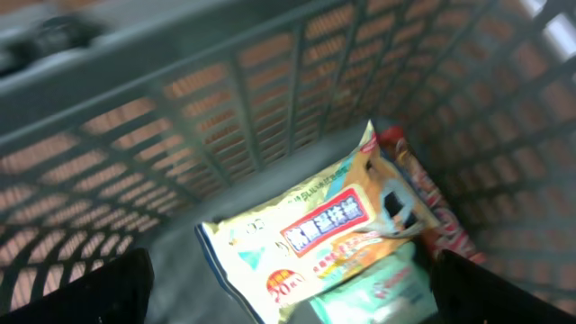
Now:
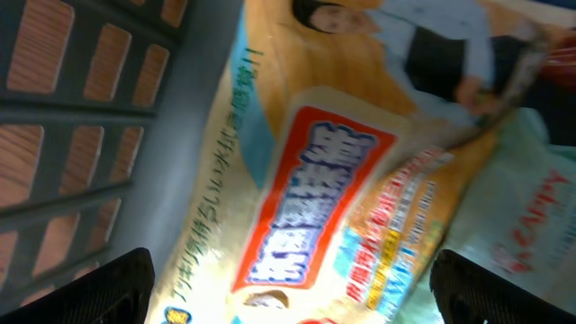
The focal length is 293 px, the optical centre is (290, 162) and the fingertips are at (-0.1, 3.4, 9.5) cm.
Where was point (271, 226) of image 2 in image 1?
[312, 218]
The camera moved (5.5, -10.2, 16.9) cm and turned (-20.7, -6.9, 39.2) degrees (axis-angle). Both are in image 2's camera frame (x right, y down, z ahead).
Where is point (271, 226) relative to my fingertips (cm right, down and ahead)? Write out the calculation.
In image 1: (312, 218)
Lens distortion: small
With the camera's turn undone = (312, 218) rotated by (20.7, 6.9, -39.2) degrees = (342, 80)
Disparity in y = 80 − 226 = -146 px
Pixels from centre = 80 − 162 = -82 px
Depth = (focal length × move down − pixels from centre × move ahead) / disparity = (293 × (-10.2) − (-82) × 16.9) / (-146) = (-2988.6 − (-1385.8)) / (-146) = -1602.8 / (-146) = 11.0 cm
Right of the camera = (x − centre x) × depth / focal length = (271 − 290) × 11.0 / 293 = -0.7 cm
Down from the camera = (y − centre y) × depth / focal length = (226 − 162) × 11.0 / 293 = 2.4 cm
From the fingertips = (right, down, depth) − fingertips = (-0.7, 2.4, 11.0) − (-0.1, 3.4, 9.5) = (-0.6, -1.0, 1.5) cm
Would the fingertips close on that exact spot? no
